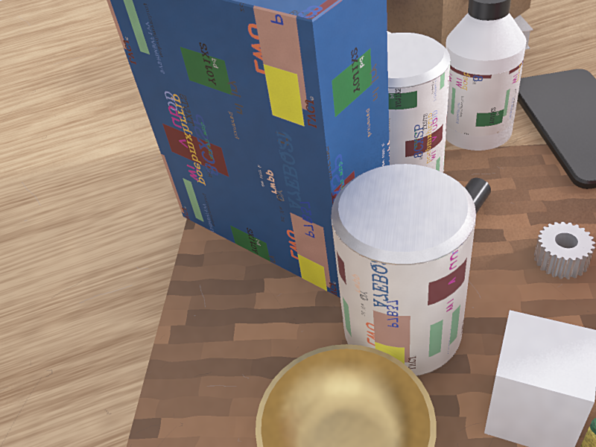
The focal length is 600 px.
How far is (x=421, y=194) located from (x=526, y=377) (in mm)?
103

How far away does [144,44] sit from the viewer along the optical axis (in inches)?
14.47

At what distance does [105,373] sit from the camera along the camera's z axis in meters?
0.392

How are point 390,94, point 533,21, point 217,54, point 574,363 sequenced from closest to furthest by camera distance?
point 574,363 → point 217,54 → point 390,94 → point 533,21

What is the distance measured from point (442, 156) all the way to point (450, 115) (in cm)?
8.0

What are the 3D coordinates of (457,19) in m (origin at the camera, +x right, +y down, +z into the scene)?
(0.142, -0.182, 0.540)

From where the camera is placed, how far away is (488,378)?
357 mm

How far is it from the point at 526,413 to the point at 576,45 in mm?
436

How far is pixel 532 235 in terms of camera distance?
43.2 centimetres

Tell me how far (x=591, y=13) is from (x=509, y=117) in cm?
25.0

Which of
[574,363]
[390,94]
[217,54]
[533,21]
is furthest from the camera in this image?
[533,21]

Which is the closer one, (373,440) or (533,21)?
(373,440)

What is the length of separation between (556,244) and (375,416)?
168 millimetres

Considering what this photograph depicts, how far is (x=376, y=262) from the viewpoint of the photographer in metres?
0.293

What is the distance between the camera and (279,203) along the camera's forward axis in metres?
0.385

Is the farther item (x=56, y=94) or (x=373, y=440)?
(x=56, y=94)

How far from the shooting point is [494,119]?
48.4cm

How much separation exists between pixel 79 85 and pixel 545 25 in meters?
0.506

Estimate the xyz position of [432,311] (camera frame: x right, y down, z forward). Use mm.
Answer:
(71, 46, 317)

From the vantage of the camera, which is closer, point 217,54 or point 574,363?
point 574,363

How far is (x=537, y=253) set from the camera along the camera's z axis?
41.0 cm

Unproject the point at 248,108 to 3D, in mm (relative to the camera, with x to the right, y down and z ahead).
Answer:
(-28, -65, 342)

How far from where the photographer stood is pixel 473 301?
39.7 centimetres
